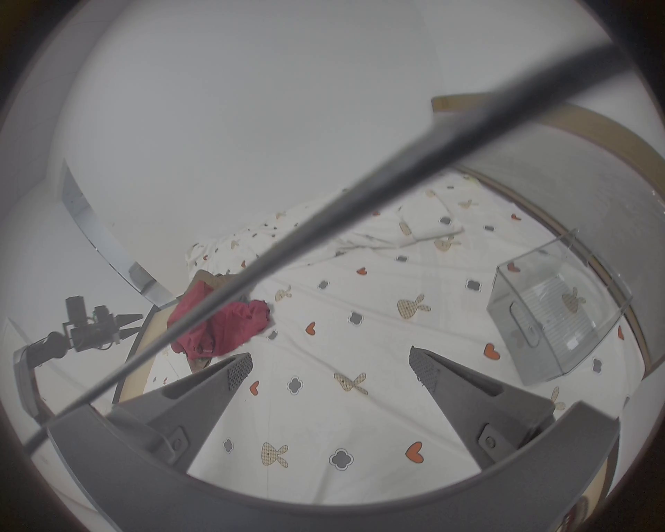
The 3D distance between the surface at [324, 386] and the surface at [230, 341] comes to 410 millimeters.
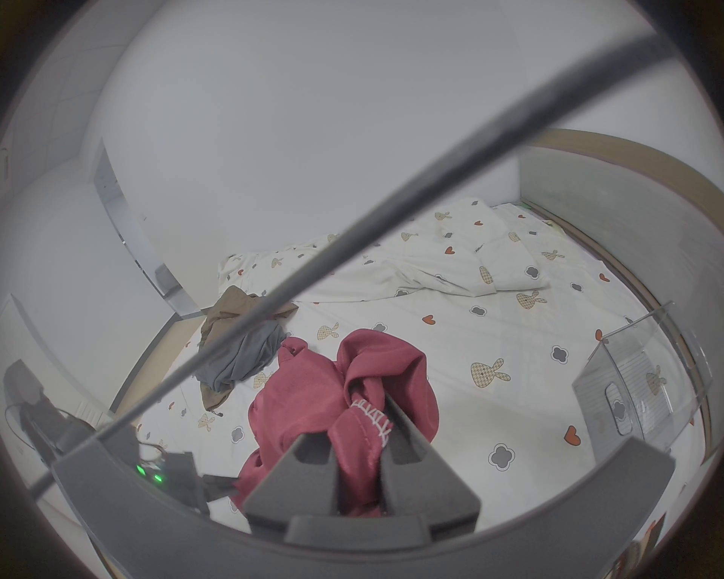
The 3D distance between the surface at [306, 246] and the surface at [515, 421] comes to 1182 millimeters.
